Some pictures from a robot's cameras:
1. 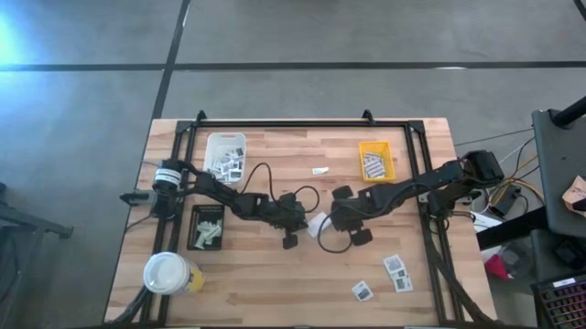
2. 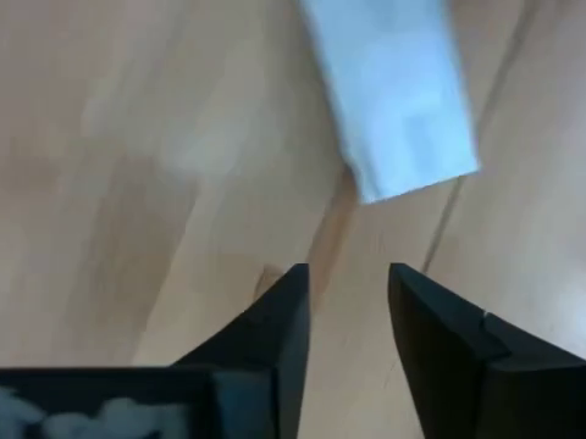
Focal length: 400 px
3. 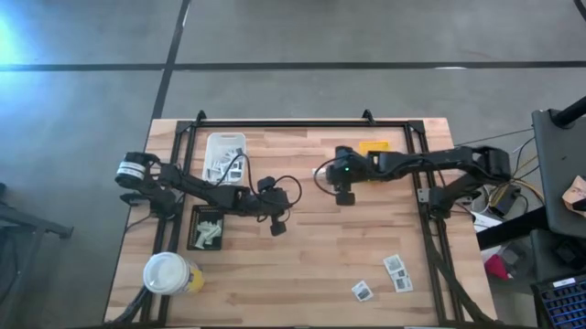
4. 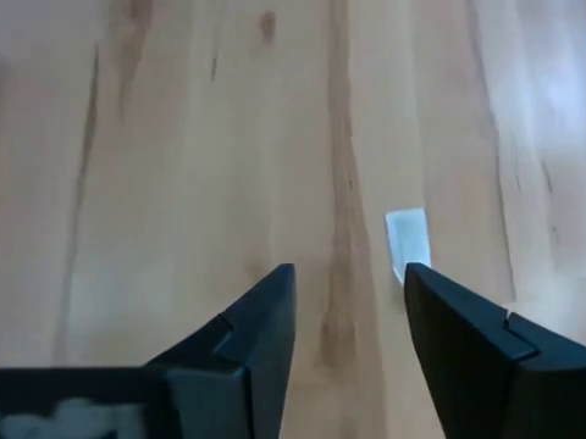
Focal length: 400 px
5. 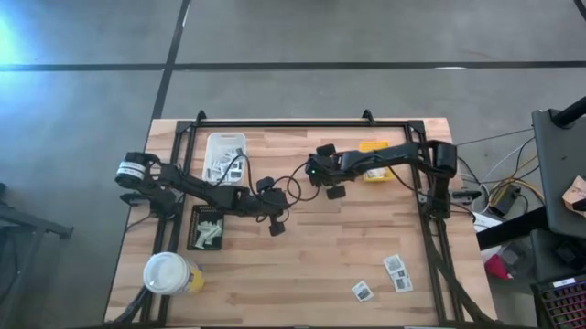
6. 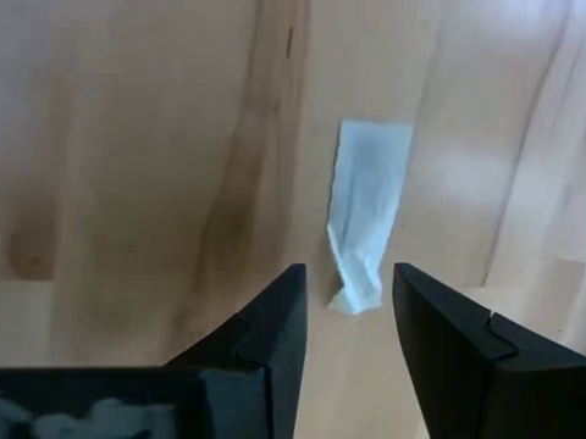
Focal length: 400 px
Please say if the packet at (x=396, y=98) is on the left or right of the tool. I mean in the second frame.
right
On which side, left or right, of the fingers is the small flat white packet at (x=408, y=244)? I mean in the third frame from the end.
That's right.
